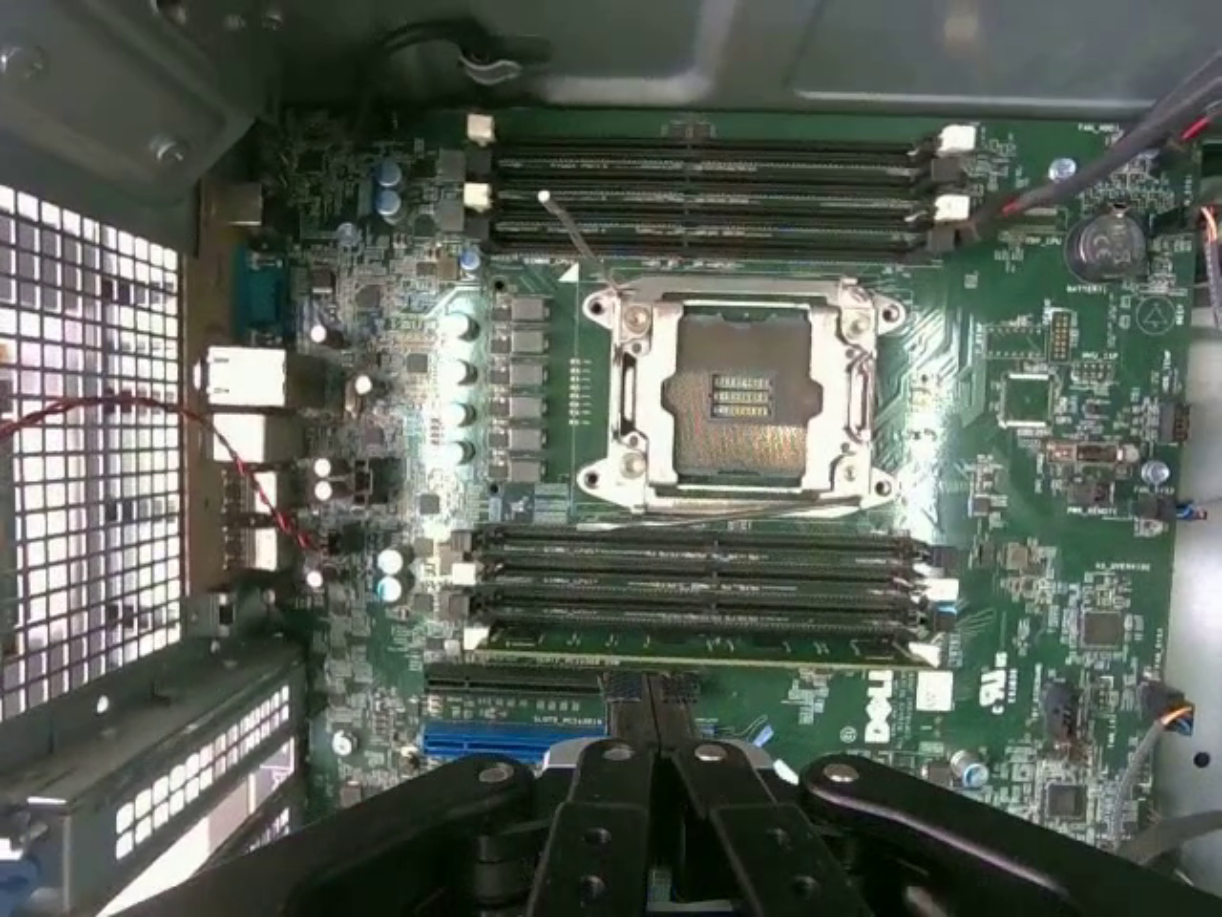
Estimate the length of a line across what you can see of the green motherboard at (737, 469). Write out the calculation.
True size ~ 28.1 cm
Edges: (310, 454), (1172, 486)
Apparent size = sqrt((1172 - 310)**2 + (486 - 454)**2) = 863 px
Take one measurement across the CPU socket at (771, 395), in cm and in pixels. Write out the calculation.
True size ~ 8.4 cm
Edges: (609, 392), (873, 398)
Apparent size = sqrt((873 - 609)**2 + (398 - 392)**2) = 264 px
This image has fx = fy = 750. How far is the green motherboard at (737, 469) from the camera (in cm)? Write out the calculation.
Distance from the camera = focal length * true size / apparent size = 750 * 28.1 / 863 = 24.4 cm
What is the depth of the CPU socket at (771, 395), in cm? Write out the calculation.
Distance from the camera = focal length * true size / apparent size = 750 * 8.4 / 264 = 23.9 cm
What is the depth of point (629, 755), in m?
0.108
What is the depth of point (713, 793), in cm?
9.7
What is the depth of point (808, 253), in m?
0.240
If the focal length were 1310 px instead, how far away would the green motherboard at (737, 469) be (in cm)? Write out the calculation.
Distance from the camera = focal length * true size / apparent size = 1310 * 28.1 / 863 = 42.7 cm
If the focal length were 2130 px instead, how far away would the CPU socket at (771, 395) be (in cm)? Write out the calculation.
Distance from the camera = focal length * true size / apparent size = 2130 * 8.4 / 264 = 67.8 cm
